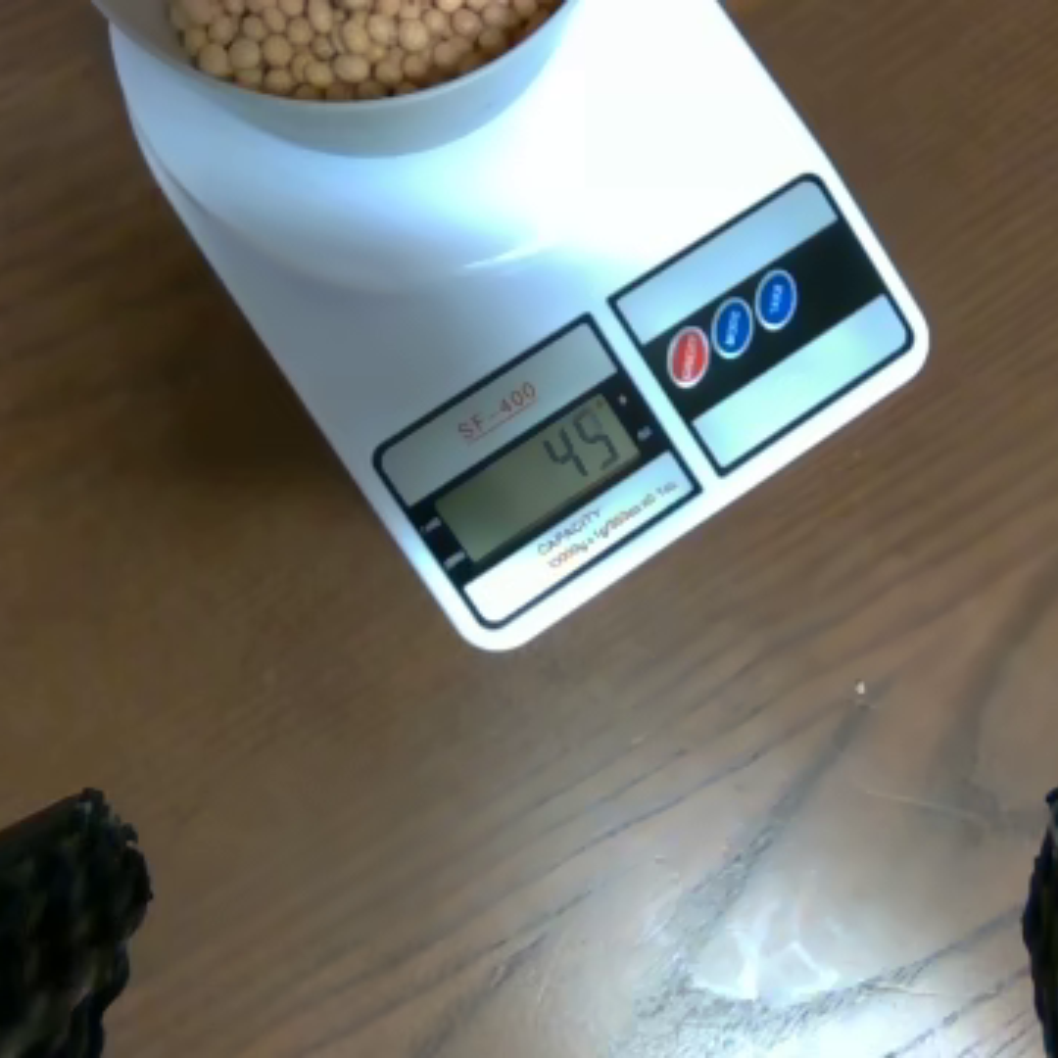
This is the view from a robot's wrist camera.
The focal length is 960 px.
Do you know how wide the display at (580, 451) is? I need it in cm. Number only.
1.9
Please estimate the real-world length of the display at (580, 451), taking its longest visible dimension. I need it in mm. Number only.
52
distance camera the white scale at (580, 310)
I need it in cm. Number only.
24.7
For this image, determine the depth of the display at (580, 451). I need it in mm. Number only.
248
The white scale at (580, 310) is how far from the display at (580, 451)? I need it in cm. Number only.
3.6
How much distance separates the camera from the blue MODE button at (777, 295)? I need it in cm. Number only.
25.5
